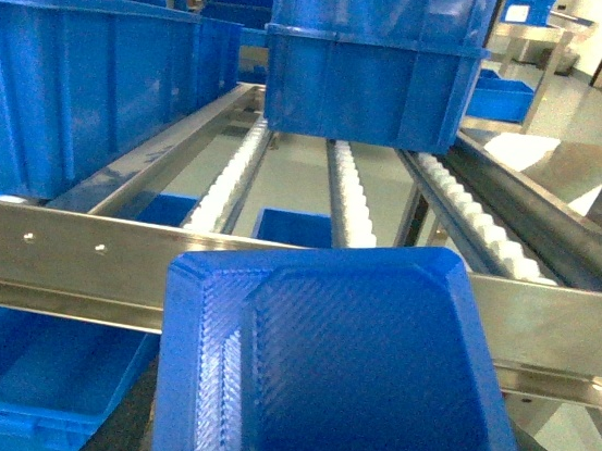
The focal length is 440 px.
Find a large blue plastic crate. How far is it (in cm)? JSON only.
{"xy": [404, 411], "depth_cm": 6.2}
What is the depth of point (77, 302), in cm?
36.1
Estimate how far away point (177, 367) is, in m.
0.066
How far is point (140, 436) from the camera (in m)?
0.069
